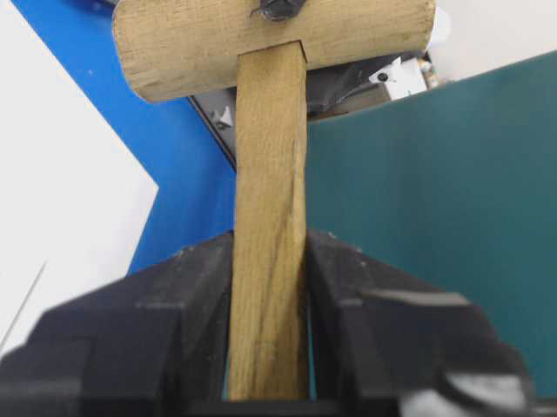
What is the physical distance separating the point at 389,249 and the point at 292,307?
0.42 meters

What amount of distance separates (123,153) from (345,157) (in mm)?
268

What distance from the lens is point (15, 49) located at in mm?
397

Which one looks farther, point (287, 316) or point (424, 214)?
point (424, 214)

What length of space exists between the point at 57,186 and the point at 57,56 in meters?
0.11

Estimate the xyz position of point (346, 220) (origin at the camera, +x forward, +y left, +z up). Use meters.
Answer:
(0.581, -0.074, -0.003)

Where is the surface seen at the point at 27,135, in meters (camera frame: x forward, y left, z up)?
(0.392, 0.172, 0.057)

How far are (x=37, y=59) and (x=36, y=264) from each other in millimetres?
155

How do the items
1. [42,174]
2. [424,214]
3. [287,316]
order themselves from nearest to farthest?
[287,316]
[42,174]
[424,214]

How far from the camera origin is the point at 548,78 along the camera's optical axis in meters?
0.57

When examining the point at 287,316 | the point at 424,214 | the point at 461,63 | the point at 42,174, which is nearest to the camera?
the point at 287,316

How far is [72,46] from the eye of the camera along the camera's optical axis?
45.0 centimetres

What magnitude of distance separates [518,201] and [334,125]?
0.26 metres

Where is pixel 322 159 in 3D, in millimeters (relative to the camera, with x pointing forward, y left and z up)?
(659, -55, 67)

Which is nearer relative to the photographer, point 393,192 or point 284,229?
point 284,229

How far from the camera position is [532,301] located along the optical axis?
433 millimetres

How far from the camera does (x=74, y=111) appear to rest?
0.44m

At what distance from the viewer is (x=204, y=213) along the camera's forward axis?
57.4 centimetres

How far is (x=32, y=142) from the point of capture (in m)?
0.40

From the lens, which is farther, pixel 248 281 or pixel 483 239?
pixel 483 239

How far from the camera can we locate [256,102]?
0.15m

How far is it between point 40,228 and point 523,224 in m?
0.38

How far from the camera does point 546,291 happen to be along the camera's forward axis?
1.410 feet
